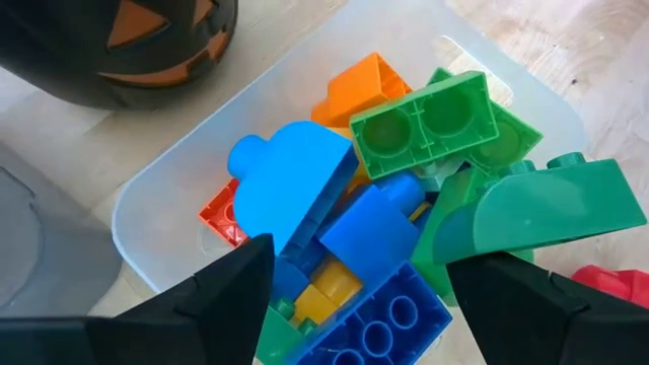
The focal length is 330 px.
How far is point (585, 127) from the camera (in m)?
0.249
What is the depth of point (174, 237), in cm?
20.3
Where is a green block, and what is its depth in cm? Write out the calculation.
Pixel: (438, 122)
Edges: (358, 149), (490, 101)
Size in the image = sqrt((490 - 358)**2 + (149 - 101)**2) = 140 px
Actual size ~ 6.2 cm
Depth = focal length * actual size / size in the image = 330 * 6.2 / 140 = 14.6 cm
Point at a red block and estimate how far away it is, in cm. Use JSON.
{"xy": [217, 212], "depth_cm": 19.2}
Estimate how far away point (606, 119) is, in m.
0.252
